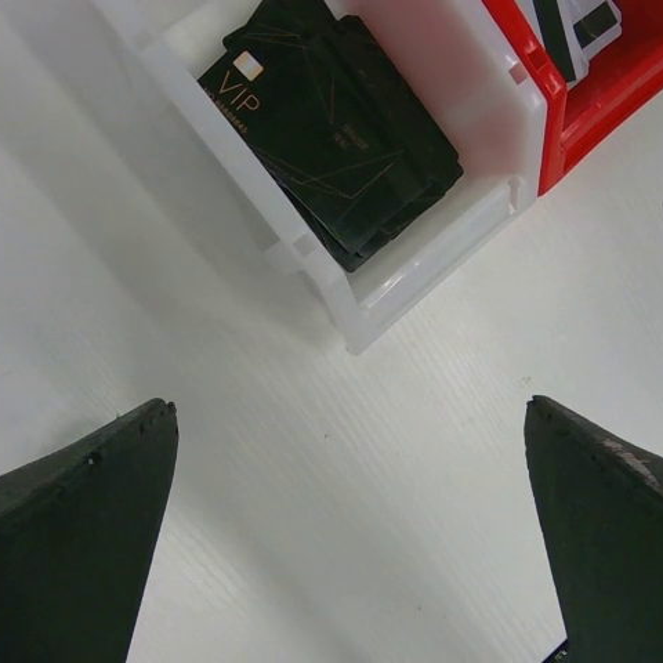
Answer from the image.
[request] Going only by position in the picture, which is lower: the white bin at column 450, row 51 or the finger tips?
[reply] the finger tips
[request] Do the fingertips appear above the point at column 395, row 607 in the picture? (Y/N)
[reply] Y
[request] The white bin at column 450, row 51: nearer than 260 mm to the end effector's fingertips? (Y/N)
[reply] Y
